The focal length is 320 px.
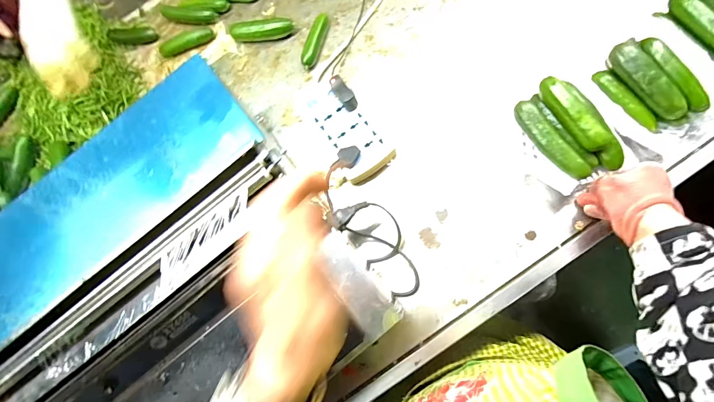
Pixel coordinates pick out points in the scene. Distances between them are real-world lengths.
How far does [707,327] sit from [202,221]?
1.658 feet

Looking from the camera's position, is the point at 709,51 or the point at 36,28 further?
the point at 36,28

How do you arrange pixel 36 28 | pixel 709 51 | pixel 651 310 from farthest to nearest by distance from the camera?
pixel 36 28, pixel 709 51, pixel 651 310

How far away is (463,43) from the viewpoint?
0.557 m

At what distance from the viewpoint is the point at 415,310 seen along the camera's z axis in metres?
0.465

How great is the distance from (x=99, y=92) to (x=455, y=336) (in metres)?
0.804

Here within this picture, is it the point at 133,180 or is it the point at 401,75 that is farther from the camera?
the point at 401,75

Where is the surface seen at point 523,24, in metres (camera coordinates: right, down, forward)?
(0.288, -0.306, 0.547)

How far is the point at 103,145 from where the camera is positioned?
0.422 m

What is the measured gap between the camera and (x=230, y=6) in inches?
25.97

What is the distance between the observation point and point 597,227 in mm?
433

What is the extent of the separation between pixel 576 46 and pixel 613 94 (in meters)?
0.121

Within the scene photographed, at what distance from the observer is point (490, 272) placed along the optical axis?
0.464 metres

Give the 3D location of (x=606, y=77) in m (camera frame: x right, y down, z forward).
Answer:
(0.360, -0.178, 0.456)

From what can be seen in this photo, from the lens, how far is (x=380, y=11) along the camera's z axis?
596 millimetres

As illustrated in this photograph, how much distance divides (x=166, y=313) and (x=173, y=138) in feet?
0.700

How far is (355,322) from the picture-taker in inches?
14.89

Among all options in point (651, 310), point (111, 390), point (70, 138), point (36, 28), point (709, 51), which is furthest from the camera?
point (70, 138)

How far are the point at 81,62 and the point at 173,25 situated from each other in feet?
0.762

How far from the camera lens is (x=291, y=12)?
64.5cm

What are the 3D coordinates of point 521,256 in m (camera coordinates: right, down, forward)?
(0.238, 0.081, 0.459)

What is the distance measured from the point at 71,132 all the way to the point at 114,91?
0.371 ft

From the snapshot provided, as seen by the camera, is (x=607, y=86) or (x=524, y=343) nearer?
(x=607, y=86)
